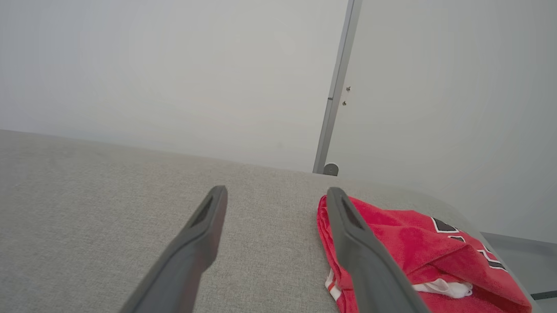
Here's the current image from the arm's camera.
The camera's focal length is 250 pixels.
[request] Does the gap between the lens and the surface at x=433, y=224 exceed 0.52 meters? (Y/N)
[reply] N.
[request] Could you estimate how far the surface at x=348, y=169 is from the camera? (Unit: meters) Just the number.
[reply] 0.744
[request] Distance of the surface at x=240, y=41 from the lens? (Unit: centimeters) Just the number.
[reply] 54.4
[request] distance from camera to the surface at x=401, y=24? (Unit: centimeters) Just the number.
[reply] 55.8
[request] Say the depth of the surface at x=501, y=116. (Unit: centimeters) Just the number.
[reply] 63.8
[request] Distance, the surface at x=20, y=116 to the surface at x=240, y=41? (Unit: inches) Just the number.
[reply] 24.4
